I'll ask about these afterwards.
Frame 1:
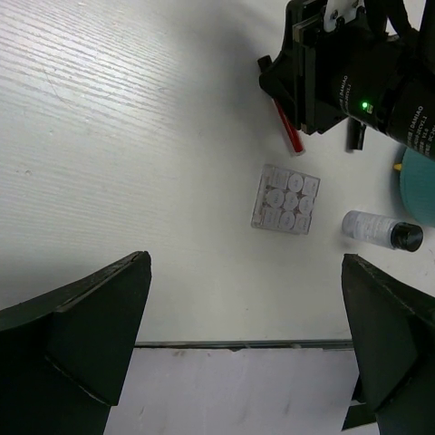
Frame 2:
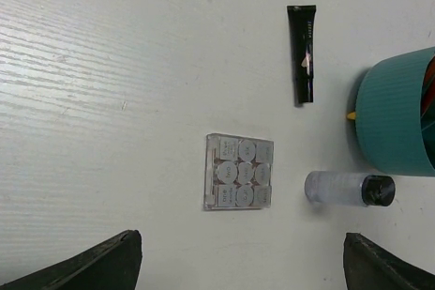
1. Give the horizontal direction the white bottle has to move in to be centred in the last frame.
Left
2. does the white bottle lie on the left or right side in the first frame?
Right
